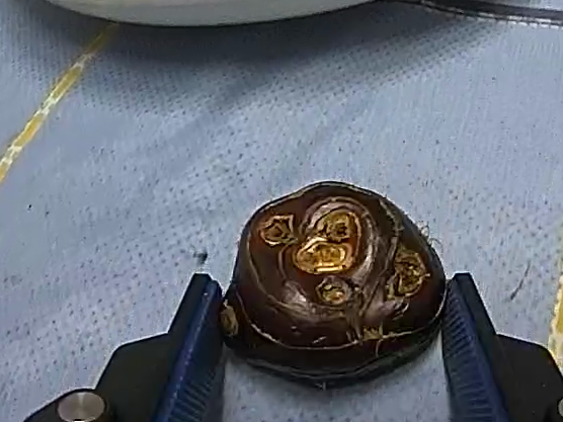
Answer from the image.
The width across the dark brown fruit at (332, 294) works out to 4.0 cm.
